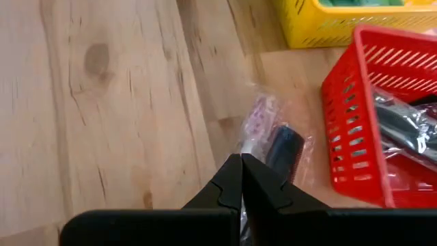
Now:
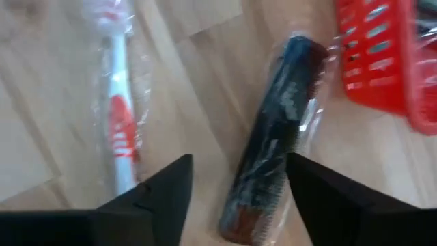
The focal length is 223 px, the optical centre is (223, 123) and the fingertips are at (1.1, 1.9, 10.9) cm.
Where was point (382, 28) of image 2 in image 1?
[359, 140]
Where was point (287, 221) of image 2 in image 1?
out of view
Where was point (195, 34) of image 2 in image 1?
[223, 119]
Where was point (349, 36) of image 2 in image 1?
[335, 142]
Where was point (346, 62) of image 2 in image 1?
[333, 161]
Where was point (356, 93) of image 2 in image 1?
[343, 185]
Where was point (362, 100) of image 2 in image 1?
[348, 192]
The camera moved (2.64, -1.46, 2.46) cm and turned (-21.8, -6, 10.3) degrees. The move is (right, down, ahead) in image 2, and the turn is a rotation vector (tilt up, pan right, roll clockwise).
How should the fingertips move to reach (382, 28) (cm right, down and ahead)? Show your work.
Match in image 1: (359, 140)
Lens distortion: small, but the parallax is too slight for a reliable depth
Depth: about 9.3 cm
Right of the camera = (x - centre x) * depth / focal length = (382 - 223) * 9.3 / 223 = 6.6 cm
Down from the camera = (y - centre y) * depth / focal length = (28 - 123) * 9.3 / 223 = -4.0 cm
From the fingertips = (right, down, depth) - fingertips = (6.6, -4.0, 9.3) - (1.1, 1.9, 10.9) = (5.5, -5.9, -1.6) cm
Between the fingers? no
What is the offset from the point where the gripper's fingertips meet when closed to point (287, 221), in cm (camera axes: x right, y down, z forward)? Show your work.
Match in image 1: out of view, so can't triangulate
Depth: about 13.7 cm
Right of the camera = (x - centre x) * depth / focal length = (287 - 223) * 13.7 / 223 = 3.9 cm
Down from the camera = (y - centre y) * depth / focal length = (221 - 123) * 13.7 / 223 = 6.0 cm
From the fingertips = (right, down, depth) - fingertips = (3.9, 6.0, 13.7) - (1.1, 1.9, 10.9) = (2.8, 4.1, 2.8) cm
Between the fingers? no
